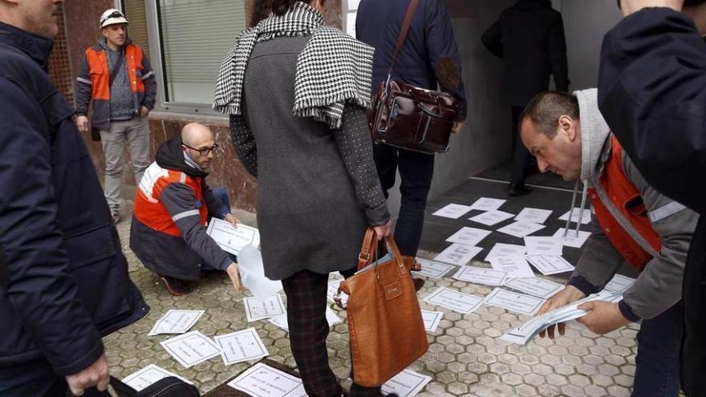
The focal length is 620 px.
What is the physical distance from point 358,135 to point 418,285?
1.91m

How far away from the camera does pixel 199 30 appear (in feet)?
20.9

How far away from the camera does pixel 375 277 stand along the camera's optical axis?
2.32 m

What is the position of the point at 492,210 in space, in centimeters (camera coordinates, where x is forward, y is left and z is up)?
(555, -125, -11)

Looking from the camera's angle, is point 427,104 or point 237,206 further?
point 237,206

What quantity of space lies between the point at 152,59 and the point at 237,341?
436 cm

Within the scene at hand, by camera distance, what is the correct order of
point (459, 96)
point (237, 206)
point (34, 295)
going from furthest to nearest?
point (237, 206) → point (459, 96) → point (34, 295)

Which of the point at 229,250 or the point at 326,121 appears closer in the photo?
the point at 326,121

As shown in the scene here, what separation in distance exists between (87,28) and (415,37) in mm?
4871

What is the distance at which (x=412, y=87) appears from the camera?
3447 mm

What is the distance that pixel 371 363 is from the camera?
2.35 m

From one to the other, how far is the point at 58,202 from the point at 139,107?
14.2ft

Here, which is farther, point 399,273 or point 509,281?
point 509,281

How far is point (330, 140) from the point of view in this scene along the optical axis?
2305 mm

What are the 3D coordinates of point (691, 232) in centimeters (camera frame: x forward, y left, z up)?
(164, -89, -9)

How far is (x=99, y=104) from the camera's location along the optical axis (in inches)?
221

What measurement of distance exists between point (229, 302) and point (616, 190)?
272cm

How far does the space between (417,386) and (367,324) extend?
80 cm

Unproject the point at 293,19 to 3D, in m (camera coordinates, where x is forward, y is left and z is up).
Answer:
(2.22, 0.21, 0.64)

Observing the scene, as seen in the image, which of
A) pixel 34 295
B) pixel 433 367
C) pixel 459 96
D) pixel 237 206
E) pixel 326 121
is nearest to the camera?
pixel 34 295

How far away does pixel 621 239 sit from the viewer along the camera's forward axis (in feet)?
6.98

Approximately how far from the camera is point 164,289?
4281 millimetres

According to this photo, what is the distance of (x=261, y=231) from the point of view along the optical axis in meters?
2.41
